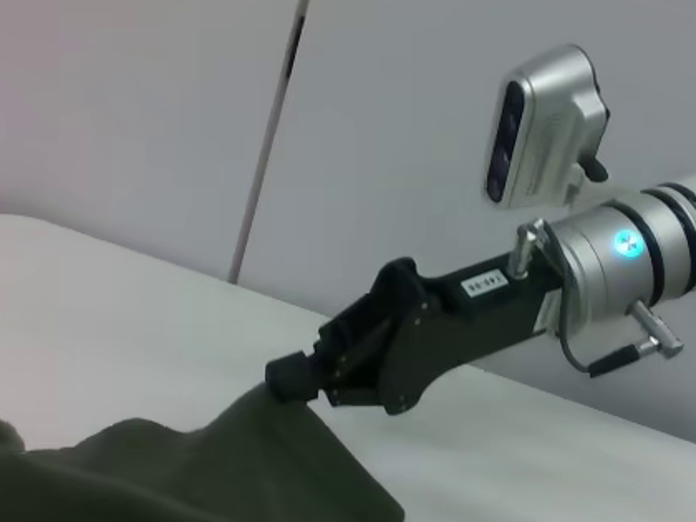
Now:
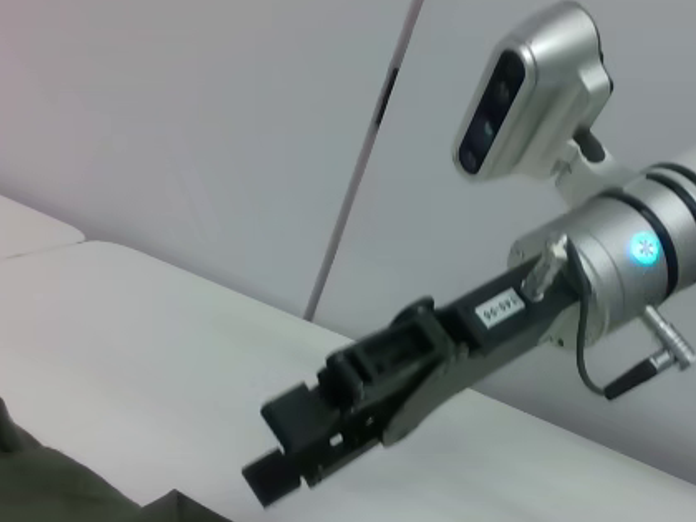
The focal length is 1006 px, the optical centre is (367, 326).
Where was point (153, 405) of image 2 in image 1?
[66, 379]
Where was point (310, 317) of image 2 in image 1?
[235, 279]
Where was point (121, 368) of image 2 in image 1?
[32, 343]
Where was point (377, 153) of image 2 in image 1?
[290, 105]
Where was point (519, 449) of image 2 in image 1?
[453, 399]
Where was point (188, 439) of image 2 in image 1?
[104, 412]
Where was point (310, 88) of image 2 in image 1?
[216, 41]
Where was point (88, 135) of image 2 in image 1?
out of view
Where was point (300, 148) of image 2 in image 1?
[211, 104]
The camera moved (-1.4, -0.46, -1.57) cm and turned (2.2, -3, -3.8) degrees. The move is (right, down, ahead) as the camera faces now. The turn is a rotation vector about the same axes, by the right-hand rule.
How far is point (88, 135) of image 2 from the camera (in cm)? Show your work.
Match in image 1: out of view, so can't triangulate
Depth ≈ 80.6 cm
